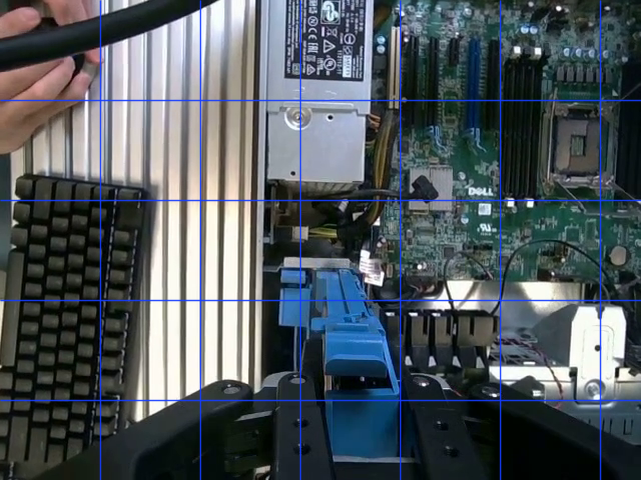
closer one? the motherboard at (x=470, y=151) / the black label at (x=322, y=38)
the black label
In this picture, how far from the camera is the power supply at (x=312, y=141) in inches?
about 9.9 inches
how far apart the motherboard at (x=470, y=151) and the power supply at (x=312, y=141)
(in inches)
about 8.8 inches
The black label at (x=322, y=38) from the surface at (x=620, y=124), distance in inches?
about 13.8 inches
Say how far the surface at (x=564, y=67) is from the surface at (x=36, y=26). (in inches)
about 20.0 inches
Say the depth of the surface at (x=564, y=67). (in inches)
about 15.8 inches
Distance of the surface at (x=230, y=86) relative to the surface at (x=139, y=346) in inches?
about 11.6 inches
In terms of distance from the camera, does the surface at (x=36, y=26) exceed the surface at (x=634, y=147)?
no
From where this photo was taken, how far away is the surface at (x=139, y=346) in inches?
about 16.7 inches
